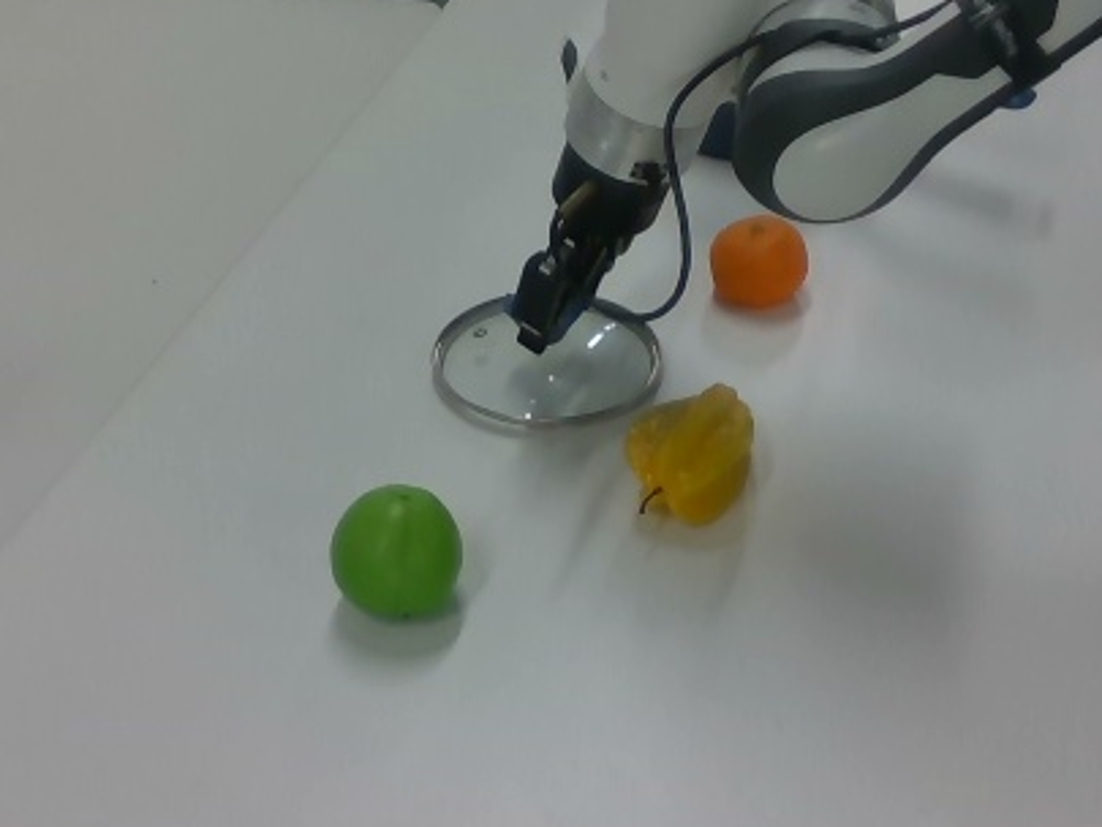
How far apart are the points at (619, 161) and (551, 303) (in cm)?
11.6
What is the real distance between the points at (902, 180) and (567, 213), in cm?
23.6
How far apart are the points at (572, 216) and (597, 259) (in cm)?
4.5
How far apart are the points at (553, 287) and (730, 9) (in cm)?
22.3
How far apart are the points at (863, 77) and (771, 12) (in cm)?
9.7
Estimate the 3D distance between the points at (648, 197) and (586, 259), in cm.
7.4
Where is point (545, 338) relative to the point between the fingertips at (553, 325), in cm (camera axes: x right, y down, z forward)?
-0.9, 1.1, -4.0
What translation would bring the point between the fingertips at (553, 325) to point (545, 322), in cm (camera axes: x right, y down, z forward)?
-1.2, 0.1, -8.1
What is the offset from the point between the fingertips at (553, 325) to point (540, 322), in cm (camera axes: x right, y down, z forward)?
-1.6, 0.1, -8.3
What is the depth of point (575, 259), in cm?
109.6
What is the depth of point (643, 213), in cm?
107.2
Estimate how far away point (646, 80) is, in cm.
98.5
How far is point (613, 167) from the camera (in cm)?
103.2
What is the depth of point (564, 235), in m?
1.092
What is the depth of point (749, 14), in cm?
95.5
